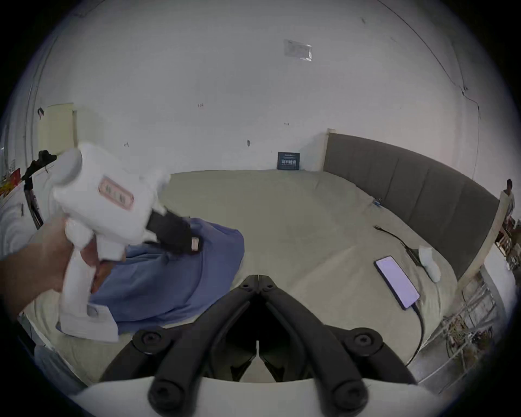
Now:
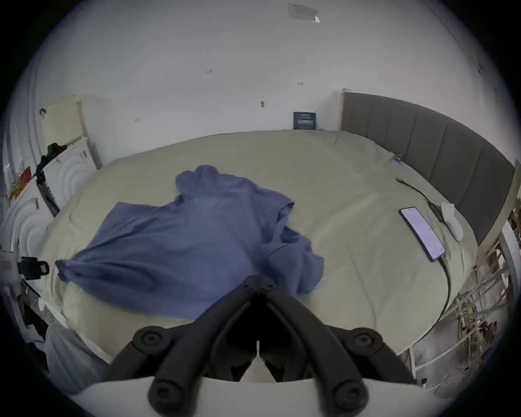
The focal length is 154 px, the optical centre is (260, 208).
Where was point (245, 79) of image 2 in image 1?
[233, 116]
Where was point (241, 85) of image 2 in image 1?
[230, 122]
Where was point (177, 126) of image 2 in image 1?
[164, 156]
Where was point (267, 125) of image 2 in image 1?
[251, 163]
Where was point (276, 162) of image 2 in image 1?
[255, 211]
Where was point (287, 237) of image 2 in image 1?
hidden
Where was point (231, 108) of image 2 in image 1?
[218, 144]
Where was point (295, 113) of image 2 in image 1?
[279, 153]
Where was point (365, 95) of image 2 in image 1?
[348, 136]
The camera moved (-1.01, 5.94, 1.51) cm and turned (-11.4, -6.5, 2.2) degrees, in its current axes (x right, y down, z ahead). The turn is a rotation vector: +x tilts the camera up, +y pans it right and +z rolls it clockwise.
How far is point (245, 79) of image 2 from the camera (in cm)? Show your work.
Same point in image 1: (233, 116)
Lens distortion: too large to triangulate
Depth by eye: about 78.8 cm
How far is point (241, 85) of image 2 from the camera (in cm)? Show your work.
Same point in image 1: (230, 122)
Lens distortion: too large to triangulate
Depth by eye: about 81.6 cm
